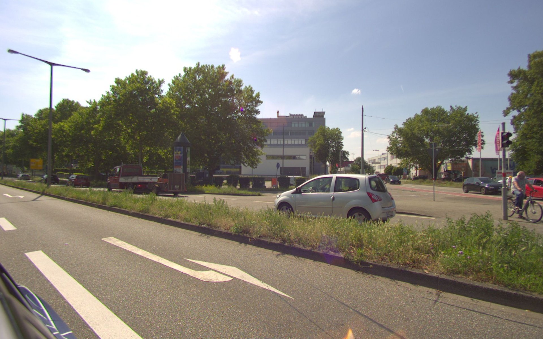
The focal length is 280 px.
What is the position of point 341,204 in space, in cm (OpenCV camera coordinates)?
(196, 91, 745)

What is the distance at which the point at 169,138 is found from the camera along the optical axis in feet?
112

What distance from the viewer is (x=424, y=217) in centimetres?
709

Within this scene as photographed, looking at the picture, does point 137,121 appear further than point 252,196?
Yes

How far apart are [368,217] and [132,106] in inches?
1095

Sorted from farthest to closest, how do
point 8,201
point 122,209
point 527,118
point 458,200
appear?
1. point 527,118
2. point 458,200
3. point 8,201
4. point 122,209

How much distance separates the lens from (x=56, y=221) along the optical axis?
28.5ft

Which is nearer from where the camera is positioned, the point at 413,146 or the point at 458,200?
the point at 458,200

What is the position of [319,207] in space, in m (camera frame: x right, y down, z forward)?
(1.45, 1.05, 7.89)

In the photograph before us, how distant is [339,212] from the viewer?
7498 millimetres

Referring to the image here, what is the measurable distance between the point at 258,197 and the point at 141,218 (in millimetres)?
14035

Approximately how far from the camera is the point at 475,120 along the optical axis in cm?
7517

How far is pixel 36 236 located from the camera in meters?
6.69

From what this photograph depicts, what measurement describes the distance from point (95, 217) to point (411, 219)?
31.2ft

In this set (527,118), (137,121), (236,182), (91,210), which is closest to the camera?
(91,210)

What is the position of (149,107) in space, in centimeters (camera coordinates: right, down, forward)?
(-1269, -638, 3036)

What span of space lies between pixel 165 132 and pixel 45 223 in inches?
911

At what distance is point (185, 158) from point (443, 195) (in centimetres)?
2265

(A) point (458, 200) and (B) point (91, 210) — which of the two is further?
(A) point (458, 200)

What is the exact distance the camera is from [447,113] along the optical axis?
258 feet

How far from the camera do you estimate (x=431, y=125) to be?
7738cm

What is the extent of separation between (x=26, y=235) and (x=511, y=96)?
6592 centimetres

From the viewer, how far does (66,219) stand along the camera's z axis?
9119mm
